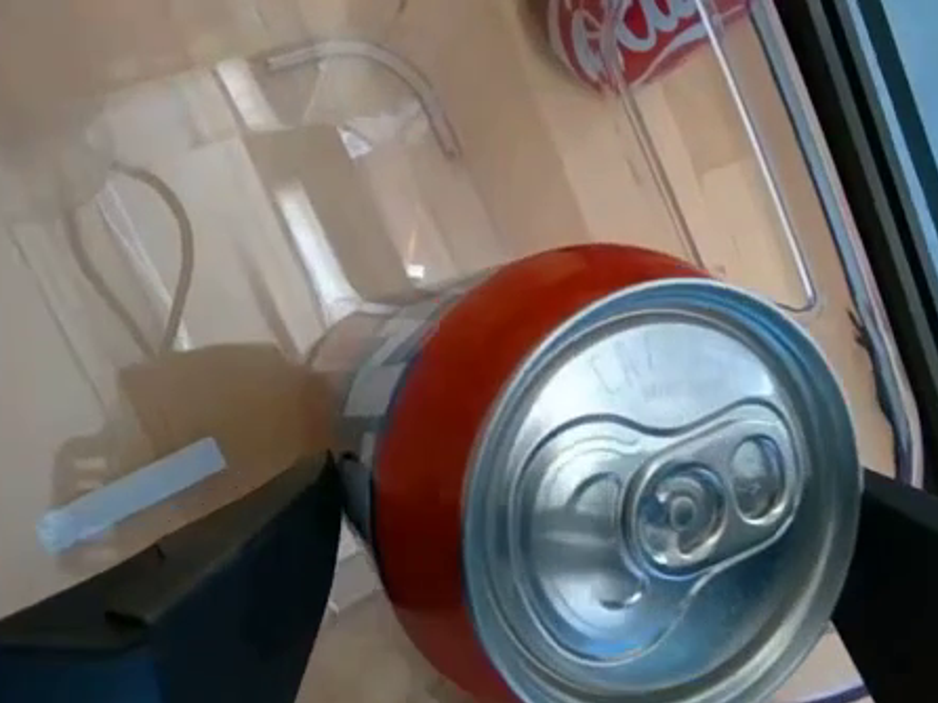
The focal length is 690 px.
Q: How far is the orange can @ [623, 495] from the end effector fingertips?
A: The gap is 1.2 inches.
